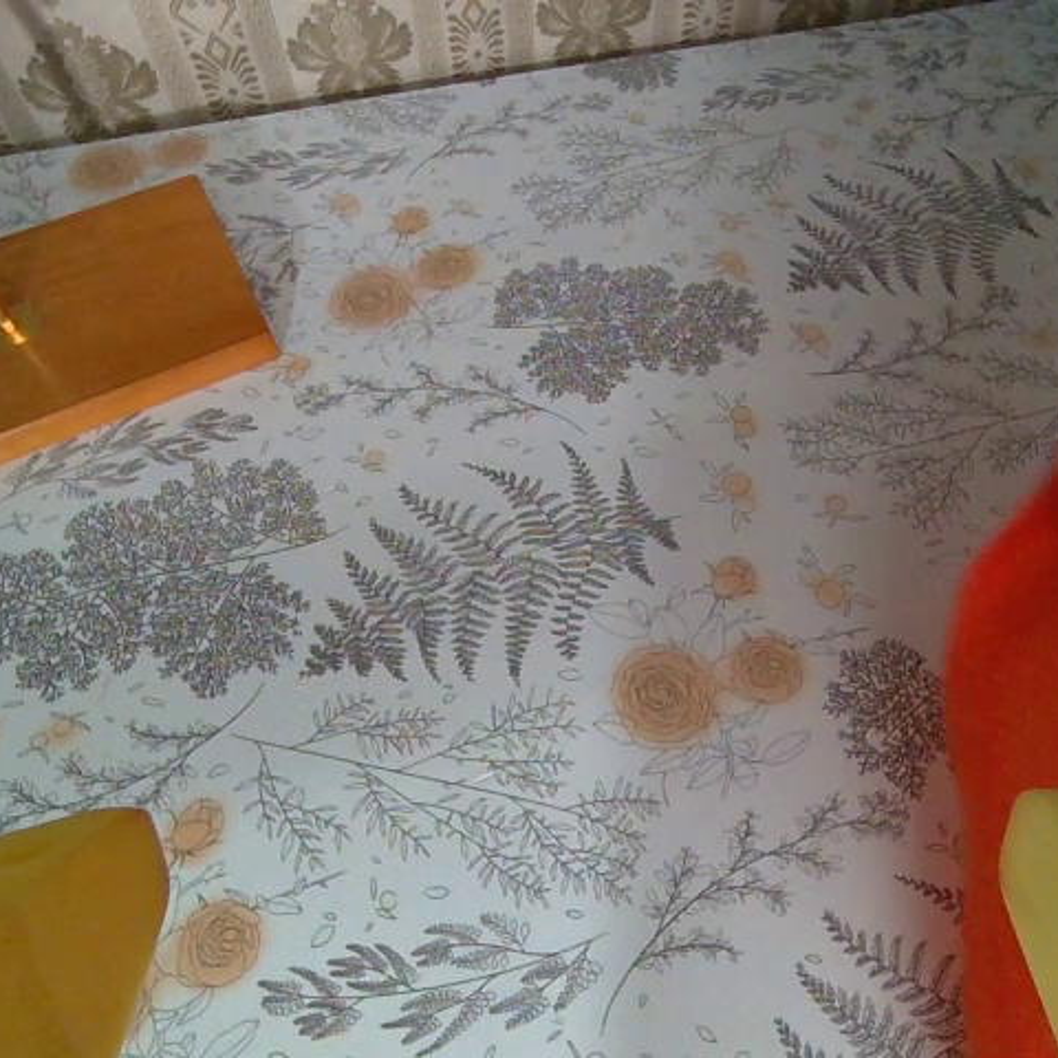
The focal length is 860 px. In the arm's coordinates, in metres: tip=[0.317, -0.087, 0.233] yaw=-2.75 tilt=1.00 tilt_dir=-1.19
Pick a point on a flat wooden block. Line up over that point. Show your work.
Flat wooden block: pixel (54, 331)
Where the gripper would land: (571, 978)
Error right in the image ≈ -0.231 m
Error up in the image ≈ 0.261 m
Image right, in the arm's axes = (cos(yaw), sin(yaw)) = (cos(-2.75), sin(-2.75)) = (-0.924, -0.382)
Image up, in the arm's axes = (-sin(yaw), cos(yaw)) = (0.382, -0.924)
Move = error right · image right + error up · image up = -0.231 · (-0.924, -0.382) + 0.261 · (0.382, -0.924) = (0.313, -0.153) m
New position = tip + move = (0.317, -0.087) + (0.313, -0.153) = (0.630, -0.240) m
Length of the move = √(0.313² + (-0.153)²) = 0.348 m
Lined up to begin with (within 0.02 m)? 0.348 ≥ 0.02, so no
